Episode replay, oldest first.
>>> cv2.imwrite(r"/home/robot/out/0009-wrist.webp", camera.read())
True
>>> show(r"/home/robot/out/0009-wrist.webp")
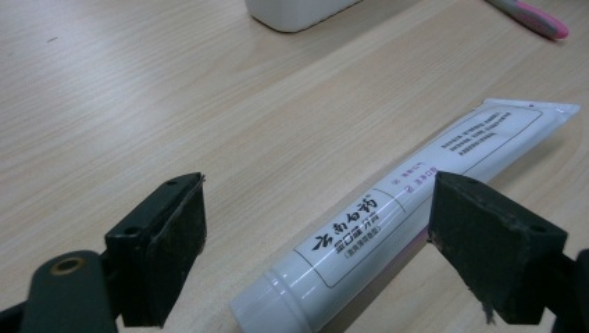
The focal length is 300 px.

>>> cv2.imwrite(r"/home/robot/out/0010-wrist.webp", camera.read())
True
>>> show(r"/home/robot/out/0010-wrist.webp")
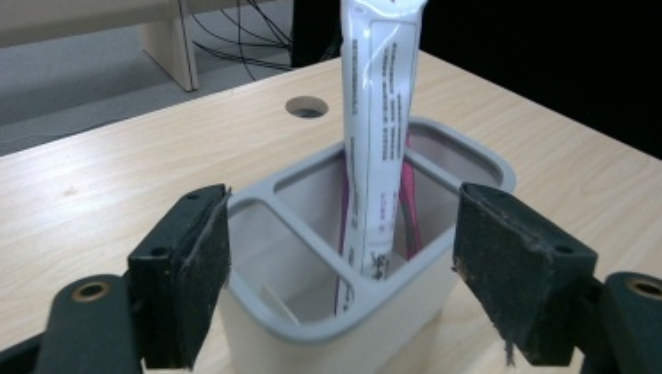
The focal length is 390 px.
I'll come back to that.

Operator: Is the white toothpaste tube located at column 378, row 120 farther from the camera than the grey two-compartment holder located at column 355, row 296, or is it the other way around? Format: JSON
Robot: {"value": "white toothpaste tube"}
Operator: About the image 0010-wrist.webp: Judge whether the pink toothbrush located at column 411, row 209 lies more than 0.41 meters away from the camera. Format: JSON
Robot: {"value": false}
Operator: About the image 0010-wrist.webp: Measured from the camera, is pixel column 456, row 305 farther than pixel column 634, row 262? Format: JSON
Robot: {"value": false}
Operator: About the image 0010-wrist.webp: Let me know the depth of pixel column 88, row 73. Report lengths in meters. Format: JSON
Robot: {"value_m": 1.692}
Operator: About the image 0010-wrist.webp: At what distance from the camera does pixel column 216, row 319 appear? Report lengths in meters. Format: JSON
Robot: {"value_m": 0.241}
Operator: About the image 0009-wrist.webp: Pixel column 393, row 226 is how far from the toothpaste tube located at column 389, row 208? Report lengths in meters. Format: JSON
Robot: {"value_m": 0.007}
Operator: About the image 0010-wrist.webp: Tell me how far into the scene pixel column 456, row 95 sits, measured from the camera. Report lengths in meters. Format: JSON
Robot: {"value_m": 0.502}
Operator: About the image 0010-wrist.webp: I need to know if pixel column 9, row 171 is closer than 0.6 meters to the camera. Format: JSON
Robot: {"value": true}
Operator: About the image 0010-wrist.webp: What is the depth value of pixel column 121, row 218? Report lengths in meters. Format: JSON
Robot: {"value_m": 0.296}
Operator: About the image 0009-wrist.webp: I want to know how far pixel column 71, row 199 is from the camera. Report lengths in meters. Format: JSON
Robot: {"value_m": 0.160}
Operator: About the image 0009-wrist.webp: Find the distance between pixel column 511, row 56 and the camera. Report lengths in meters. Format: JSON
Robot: {"value_m": 0.227}
